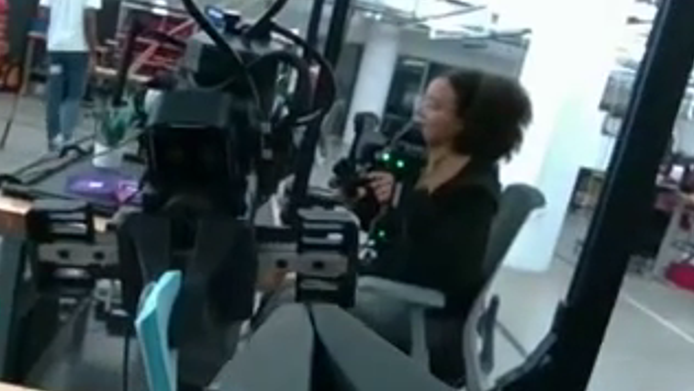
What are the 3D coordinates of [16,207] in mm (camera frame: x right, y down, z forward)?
(-836, 30, 1709)

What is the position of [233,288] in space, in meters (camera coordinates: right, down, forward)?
(-0.066, 0.054, 0.406)

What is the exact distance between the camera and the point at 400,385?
0.076m

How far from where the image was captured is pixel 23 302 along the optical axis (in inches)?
76.85

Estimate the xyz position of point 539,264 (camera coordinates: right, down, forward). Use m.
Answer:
(1.386, 0.511, 5.421)

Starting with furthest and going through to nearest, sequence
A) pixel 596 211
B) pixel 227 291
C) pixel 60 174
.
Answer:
pixel 60 174 → pixel 596 211 → pixel 227 291

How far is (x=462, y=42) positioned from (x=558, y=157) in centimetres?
108.0

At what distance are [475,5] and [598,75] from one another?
0.994m

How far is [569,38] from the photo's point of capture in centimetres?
523.6

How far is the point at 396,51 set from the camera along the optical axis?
5309 millimetres

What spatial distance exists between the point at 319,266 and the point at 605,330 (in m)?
0.420

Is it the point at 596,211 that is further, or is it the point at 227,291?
the point at 596,211

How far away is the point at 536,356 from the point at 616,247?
136 mm

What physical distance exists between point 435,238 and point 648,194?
4.342 feet

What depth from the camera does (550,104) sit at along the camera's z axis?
528.2 cm

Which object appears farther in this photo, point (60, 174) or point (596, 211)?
point (60, 174)

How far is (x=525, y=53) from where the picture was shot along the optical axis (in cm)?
529.3

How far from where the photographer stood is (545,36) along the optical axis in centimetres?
523.7

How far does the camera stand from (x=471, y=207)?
6.621 feet

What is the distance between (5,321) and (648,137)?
1.745m

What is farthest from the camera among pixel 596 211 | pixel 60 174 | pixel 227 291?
pixel 60 174

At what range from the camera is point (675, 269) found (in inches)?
240.21
